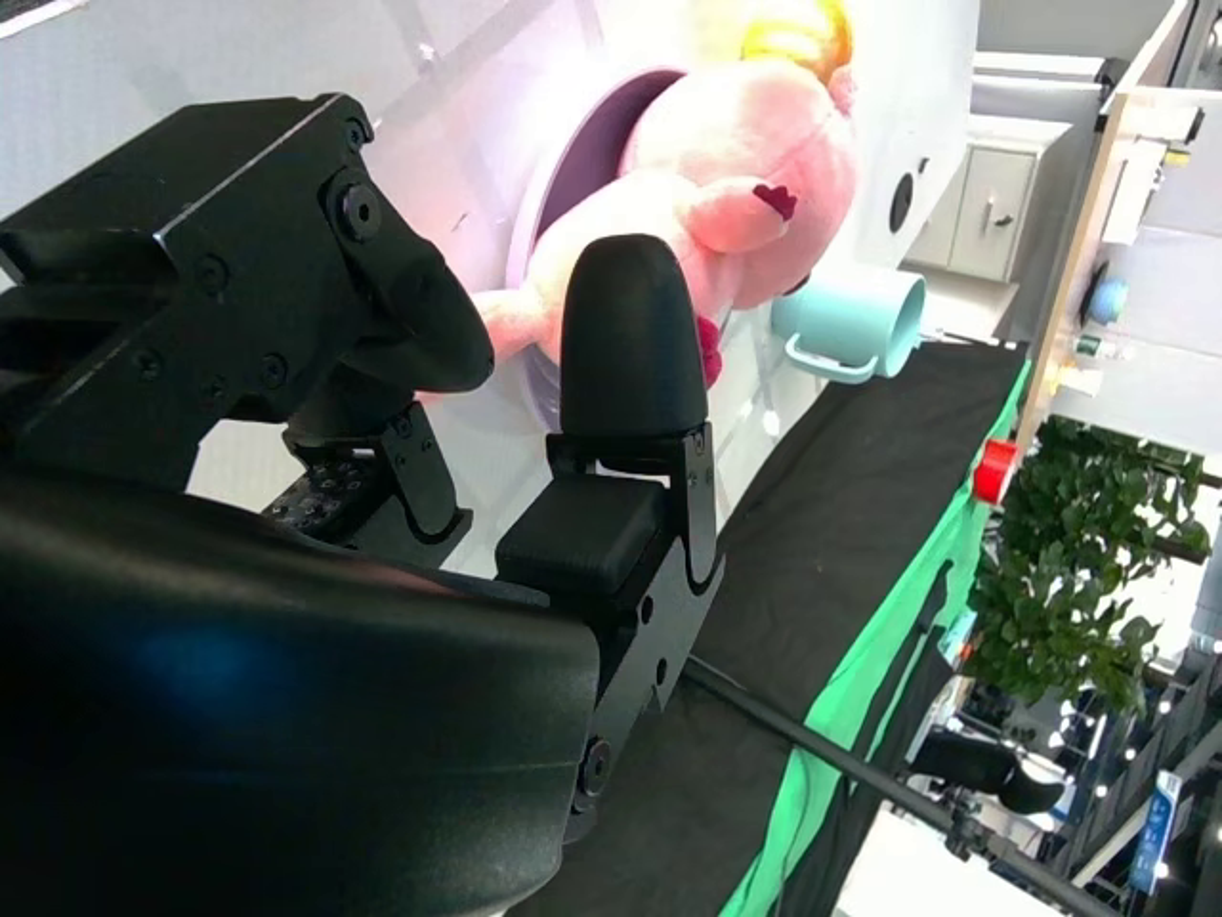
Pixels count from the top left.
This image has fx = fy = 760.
The round purple plate near (571, 174), as compared with the striped orange pumpkin-shaped toy, is found further to the left in the image.
With the camera unmoved, the horizontal direction the pale blue mug must move in to be centred is left.
In image terms, the vertical direction the round purple plate near (571, 174) must move to reach the striped orange pumpkin-shaped toy is up.
the soft pink plush doll is the destination; in depth from the camera, the striped orange pumpkin-shaped toy goes closer
Sliding the pale blue mug over to the striped orange pumpkin-shaped toy would move it in the image in this vertical direction: up.
The way the striped orange pumpkin-shaped toy must go, vertically in the frame, to land at the soft pink plush doll is down.
In distance from the camera, the soft pink plush doll compared with the pale blue mug is closer.
